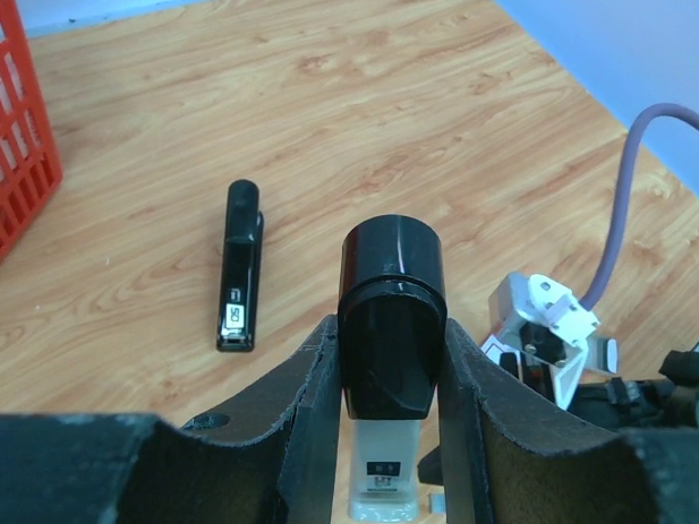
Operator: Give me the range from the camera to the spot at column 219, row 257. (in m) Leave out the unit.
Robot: 0.480
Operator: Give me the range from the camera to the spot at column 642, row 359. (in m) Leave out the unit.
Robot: 0.501
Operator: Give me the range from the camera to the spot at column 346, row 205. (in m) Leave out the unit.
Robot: 0.534
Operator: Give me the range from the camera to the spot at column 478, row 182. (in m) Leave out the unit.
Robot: 0.583
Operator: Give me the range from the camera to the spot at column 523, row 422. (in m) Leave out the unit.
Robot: 0.071
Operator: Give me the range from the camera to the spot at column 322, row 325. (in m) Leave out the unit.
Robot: 0.133
